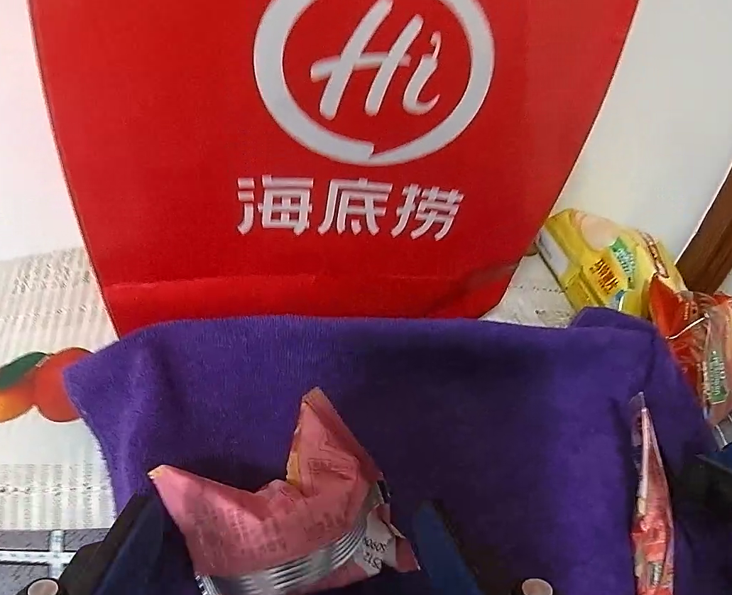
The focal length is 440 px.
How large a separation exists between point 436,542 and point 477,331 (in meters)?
0.15

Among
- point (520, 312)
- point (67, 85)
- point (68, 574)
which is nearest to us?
point (68, 574)

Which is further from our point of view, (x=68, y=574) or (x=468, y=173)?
(x=468, y=173)

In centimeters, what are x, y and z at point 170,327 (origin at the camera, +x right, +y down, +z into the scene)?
(-8.5, 1.1, 17.8)

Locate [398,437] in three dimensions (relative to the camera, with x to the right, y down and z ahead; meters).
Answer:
(0.017, 0.066, 0.201)

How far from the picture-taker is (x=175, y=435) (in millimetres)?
153

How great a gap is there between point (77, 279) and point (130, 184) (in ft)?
0.47

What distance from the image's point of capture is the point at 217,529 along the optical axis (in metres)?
0.12

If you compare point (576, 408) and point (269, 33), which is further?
point (576, 408)

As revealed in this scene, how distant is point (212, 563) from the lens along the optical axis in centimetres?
11.4

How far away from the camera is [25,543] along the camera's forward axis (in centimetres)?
12.0

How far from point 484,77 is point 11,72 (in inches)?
9.76

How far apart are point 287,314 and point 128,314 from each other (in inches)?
3.07

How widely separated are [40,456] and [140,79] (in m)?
0.17

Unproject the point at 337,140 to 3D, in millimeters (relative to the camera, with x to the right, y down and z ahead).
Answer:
(-9, -59, 156)

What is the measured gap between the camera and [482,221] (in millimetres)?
205

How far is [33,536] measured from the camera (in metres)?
0.12

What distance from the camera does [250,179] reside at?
0.524ft

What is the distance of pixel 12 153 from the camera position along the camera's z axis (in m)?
0.20

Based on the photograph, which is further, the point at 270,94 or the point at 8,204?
the point at 8,204

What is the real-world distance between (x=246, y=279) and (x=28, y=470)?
140 mm

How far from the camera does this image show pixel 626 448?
23.1 cm

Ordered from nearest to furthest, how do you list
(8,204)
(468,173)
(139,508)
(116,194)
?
1. (139,508)
2. (116,194)
3. (468,173)
4. (8,204)
